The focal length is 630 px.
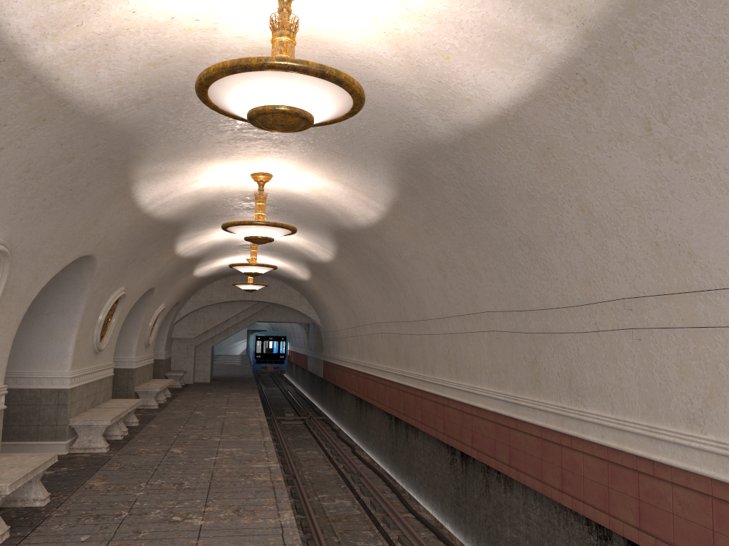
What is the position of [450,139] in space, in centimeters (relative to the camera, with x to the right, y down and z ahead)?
(76, -117, 555)

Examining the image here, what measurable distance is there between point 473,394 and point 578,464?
8.74 feet

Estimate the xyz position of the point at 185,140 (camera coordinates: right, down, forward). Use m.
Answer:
(-1.88, -1.40, 6.63)

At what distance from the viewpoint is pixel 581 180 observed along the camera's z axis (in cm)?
461

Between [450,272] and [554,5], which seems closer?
[554,5]

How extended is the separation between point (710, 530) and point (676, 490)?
0.37 meters

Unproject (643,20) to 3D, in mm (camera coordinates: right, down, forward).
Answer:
(1408, -1271, 3180)

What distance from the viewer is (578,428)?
5.73 m

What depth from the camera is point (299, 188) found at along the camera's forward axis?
912cm

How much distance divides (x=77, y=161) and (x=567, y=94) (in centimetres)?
426

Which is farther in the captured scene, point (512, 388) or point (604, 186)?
point (512, 388)

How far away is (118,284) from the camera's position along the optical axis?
10903 millimetres

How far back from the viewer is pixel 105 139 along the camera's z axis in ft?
18.6

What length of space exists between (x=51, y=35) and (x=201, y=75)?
1.08m

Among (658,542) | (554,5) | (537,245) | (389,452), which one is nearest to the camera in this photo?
(554,5)

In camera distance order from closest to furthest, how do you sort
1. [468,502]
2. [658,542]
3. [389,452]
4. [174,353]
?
[658,542] → [468,502] → [389,452] → [174,353]

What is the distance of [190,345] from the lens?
23.6 meters

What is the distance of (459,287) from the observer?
26.6 ft

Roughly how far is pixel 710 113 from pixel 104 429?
9251mm

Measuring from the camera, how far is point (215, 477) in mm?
8136

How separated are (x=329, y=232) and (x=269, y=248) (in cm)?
454

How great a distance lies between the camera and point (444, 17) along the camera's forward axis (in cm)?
398

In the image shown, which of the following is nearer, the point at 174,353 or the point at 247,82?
the point at 247,82
